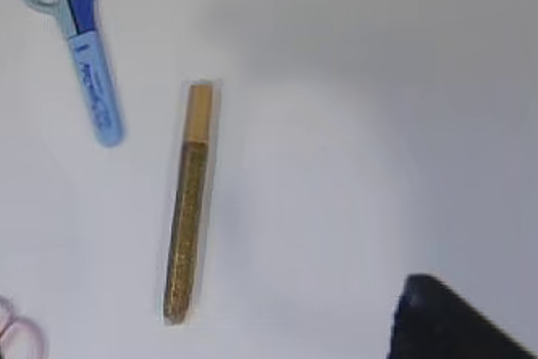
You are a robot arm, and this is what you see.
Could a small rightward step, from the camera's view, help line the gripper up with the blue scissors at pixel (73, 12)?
no
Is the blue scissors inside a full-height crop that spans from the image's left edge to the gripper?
yes
